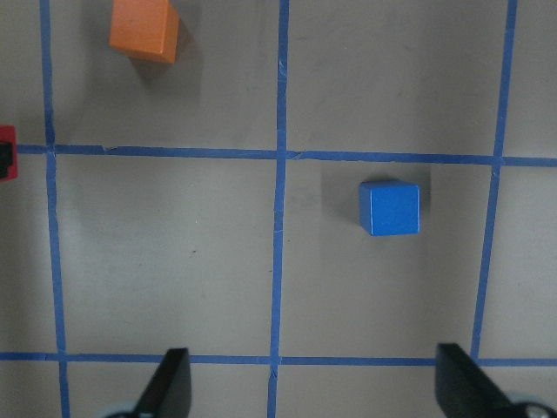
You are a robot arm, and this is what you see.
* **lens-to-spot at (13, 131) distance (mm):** 383
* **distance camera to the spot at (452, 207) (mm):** 453
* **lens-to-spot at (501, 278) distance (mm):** 468
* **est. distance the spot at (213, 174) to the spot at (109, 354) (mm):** 245
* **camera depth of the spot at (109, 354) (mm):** 470
